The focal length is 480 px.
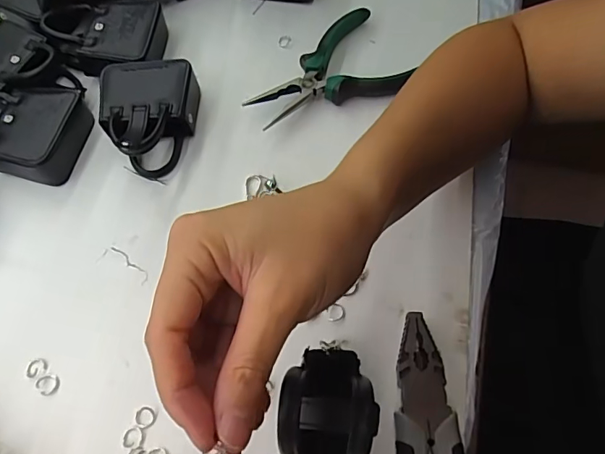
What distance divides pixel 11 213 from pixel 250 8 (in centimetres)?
29.3

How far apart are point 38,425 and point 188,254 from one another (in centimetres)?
21.2

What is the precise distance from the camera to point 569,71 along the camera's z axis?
28.6 cm

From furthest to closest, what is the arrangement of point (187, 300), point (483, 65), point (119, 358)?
point (119, 358), point (483, 65), point (187, 300)

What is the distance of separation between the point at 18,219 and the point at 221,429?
29.1 centimetres

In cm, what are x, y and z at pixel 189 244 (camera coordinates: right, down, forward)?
(-4.4, 0.6, 18.6)

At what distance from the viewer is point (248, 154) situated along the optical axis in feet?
1.286

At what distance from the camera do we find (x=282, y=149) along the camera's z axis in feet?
1.289

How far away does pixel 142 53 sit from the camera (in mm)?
404

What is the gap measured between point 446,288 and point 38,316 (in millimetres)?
288

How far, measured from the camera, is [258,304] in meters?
0.183

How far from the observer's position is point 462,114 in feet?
0.897

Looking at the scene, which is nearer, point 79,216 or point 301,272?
point 301,272

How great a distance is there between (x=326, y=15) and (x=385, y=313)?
0.305 m

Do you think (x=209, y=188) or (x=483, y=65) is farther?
(x=209, y=188)

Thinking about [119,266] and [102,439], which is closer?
[102,439]

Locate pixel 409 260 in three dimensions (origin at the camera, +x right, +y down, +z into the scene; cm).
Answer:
(7.8, 2.3, 34.8)

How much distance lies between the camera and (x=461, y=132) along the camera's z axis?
280 millimetres

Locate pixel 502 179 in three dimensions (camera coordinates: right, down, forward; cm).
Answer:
(15.8, -3.9, 37.9)

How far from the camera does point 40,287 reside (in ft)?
1.136

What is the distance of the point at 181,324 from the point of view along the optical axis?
0.179 metres

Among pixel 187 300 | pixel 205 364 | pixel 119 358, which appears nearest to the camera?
pixel 187 300

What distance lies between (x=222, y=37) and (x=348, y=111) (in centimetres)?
15.0
